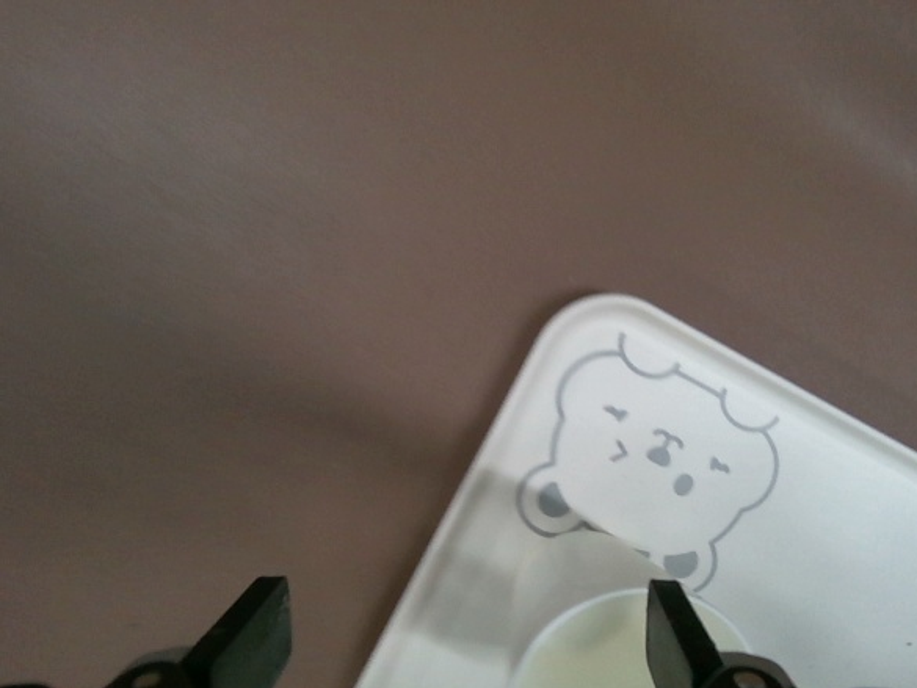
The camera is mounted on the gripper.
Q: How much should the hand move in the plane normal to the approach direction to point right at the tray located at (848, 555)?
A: right by 16.1 cm, down by 2.3 cm
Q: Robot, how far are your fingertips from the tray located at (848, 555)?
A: 19.1 cm
